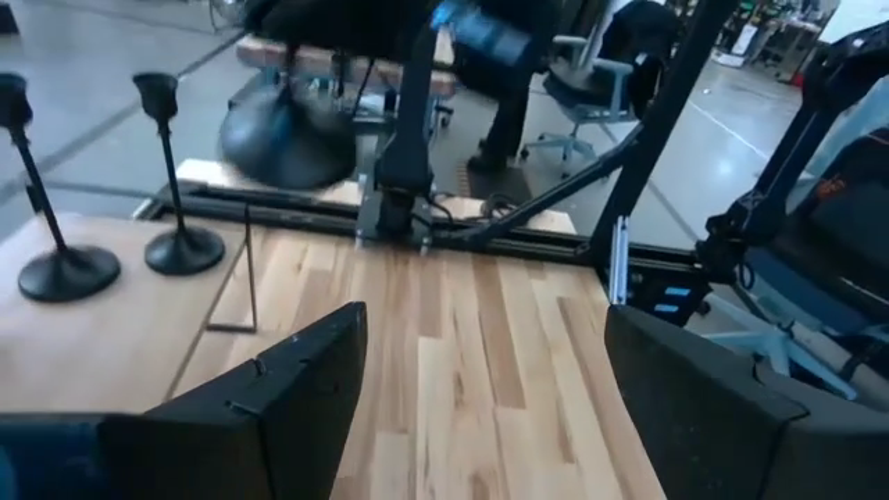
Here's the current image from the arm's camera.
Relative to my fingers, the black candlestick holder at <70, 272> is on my left.
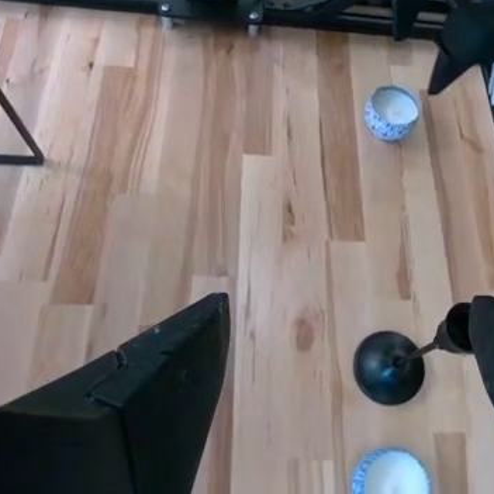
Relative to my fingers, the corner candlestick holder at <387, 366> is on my right.
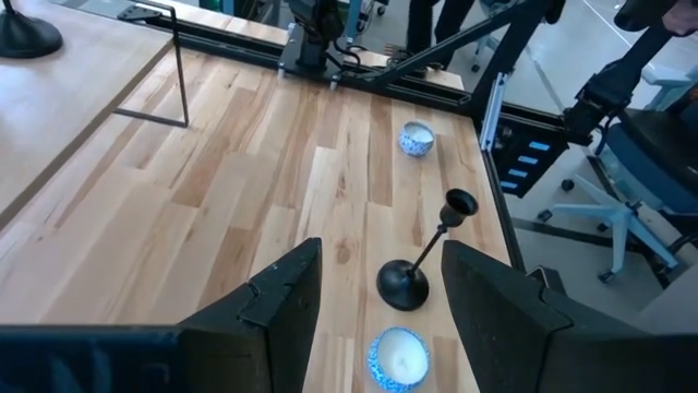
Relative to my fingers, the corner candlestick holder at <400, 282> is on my right.
